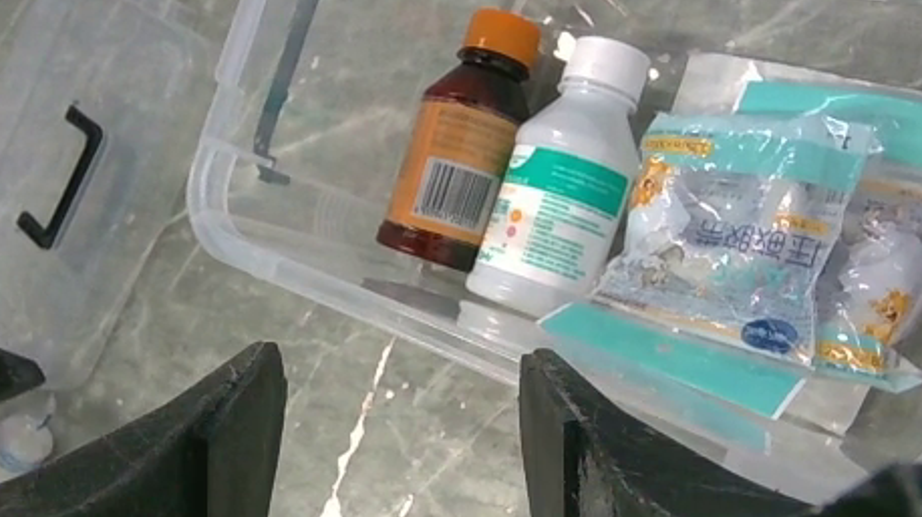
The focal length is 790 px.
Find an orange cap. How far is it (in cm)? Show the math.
Location: (500, 31)
Endpoints: (469, 22), (535, 46)
Size in the image = sqrt((535 - 469)^2 + (46 - 22)^2) = 70 px
True size ≈ 2.7 cm
Distance = focal length * true size / size in the image = 790 * 2.7 / 70 = 30.5 cm
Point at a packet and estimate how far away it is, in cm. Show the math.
Location: (741, 200)
Endpoints: (701, 335), (764, 118)
Size in the image = sqrt((764 - 701)^2 + (335 - 118)^2) = 226 px
True size ≈ 6.9 cm
Distance = focal length * true size / size in the image = 790 * 6.9 / 226 = 24.1 cm
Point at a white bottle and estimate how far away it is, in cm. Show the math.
Location: (574, 161)
Endpoints: (520, 311), (616, 42)
Size in the image = sqrt((616 - 520)^2 + (311 - 42)^2) = 286 px
True size ≈ 9.9 cm
Distance = focal length * true size / size in the image = 790 * 9.9 / 286 = 27.3 cm
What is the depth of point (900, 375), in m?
0.218
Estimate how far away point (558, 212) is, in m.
0.266
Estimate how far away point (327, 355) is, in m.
0.362
